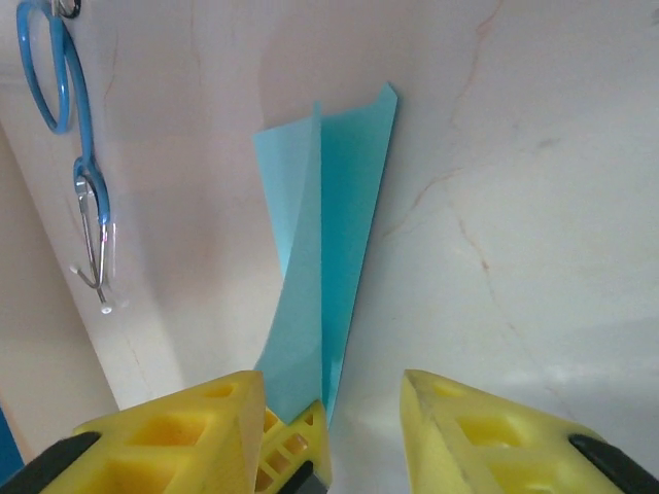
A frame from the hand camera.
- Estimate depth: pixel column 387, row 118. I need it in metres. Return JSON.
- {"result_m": 0.153}
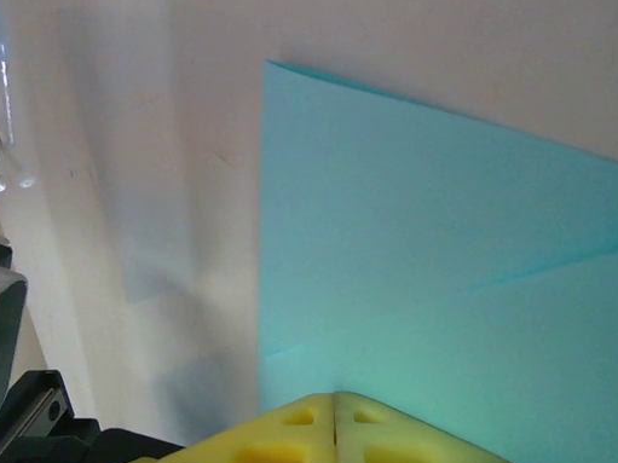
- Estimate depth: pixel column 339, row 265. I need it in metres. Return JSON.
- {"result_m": 0.084}
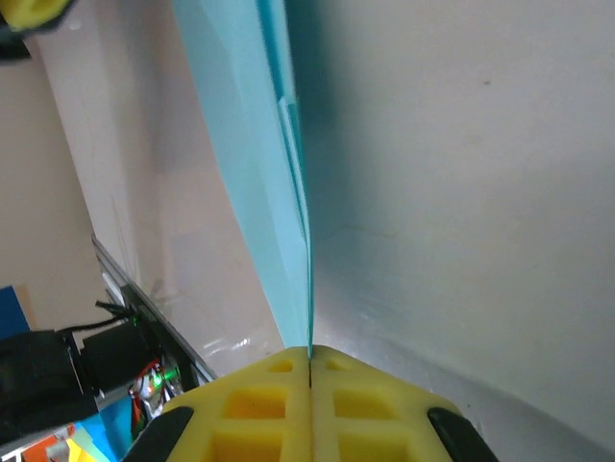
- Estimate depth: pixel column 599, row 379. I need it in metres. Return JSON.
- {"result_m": 0.069}
